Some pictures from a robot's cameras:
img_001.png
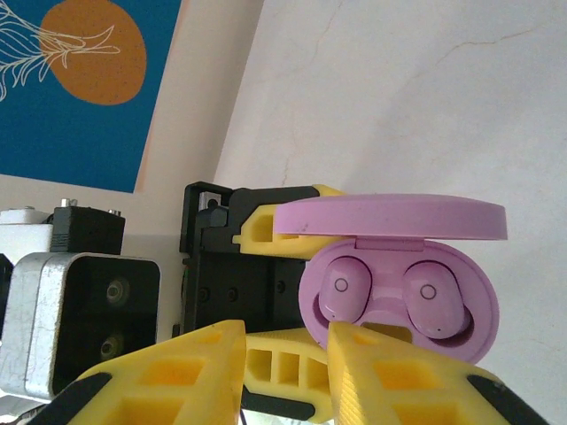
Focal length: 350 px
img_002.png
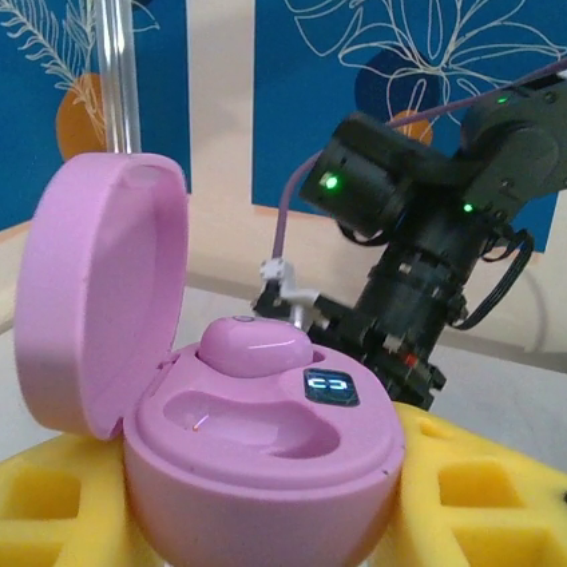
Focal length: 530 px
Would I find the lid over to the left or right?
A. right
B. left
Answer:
B
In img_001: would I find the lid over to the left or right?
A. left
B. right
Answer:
B
